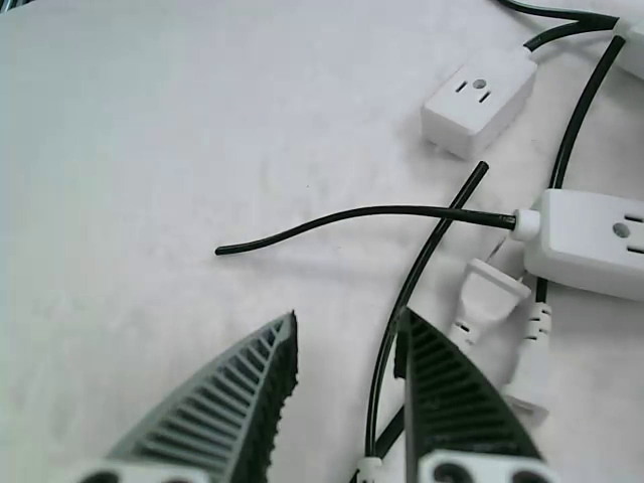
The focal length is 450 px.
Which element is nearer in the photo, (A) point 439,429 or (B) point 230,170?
(A) point 439,429

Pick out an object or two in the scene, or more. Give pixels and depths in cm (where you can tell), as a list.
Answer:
- black cord (406, 290)
- white outlet socket (589, 243): 16.3 cm

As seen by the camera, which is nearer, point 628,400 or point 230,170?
point 628,400

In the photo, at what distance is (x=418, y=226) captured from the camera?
8.46 inches

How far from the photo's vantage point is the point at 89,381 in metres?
0.23

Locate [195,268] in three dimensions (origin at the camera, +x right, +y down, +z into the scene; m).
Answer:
(-0.068, 0.014, 0.240)

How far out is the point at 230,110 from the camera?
288 millimetres

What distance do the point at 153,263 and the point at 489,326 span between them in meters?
0.18

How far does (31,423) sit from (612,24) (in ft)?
1.16

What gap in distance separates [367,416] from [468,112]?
14.2 cm

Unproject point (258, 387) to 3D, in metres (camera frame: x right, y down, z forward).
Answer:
(-0.015, 0.032, 0.100)

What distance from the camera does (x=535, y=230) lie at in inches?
6.83

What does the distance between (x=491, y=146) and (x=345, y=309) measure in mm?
109

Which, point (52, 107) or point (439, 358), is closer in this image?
point (439, 358)

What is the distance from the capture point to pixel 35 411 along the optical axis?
232 millimetres

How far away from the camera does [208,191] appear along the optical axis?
0.862 feet

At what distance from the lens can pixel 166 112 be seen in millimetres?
307

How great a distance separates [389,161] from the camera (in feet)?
0.77
